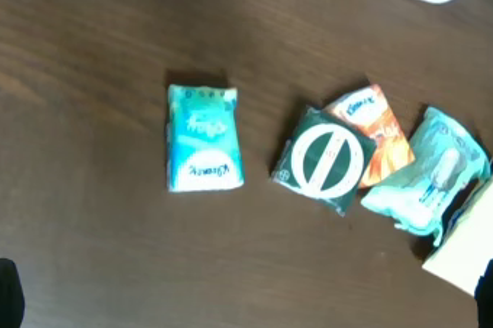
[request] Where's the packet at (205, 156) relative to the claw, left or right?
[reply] left
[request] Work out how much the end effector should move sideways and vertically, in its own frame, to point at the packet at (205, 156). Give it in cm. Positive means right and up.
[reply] (-2.9, -9.6)
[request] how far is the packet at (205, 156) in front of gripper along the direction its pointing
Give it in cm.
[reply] 21.4
